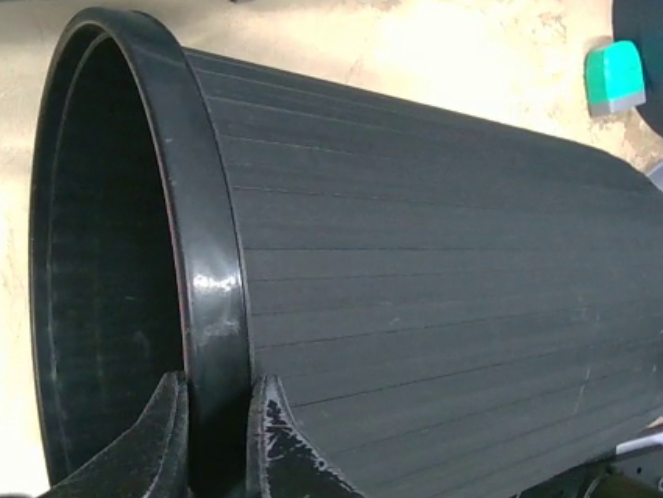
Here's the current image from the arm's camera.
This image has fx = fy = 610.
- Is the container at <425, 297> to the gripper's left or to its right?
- Right.
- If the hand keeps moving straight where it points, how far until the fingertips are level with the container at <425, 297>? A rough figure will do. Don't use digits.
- Three centimetres.
